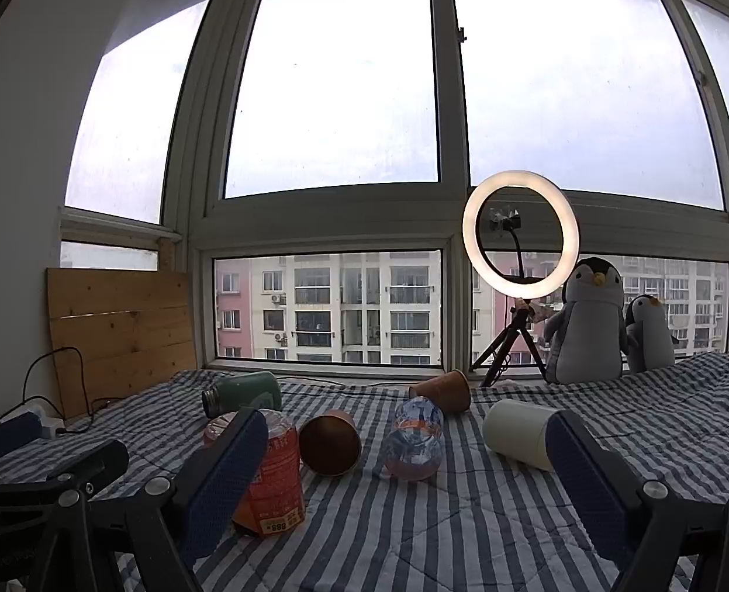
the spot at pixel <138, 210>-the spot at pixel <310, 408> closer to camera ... The spot at pixel <310, 408>
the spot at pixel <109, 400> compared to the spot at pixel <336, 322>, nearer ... The spot at pixel <109, 400>
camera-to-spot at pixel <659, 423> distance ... 39.0 centimetres
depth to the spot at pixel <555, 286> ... 61.6 centimetres
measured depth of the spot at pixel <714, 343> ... 68.7 centimetres
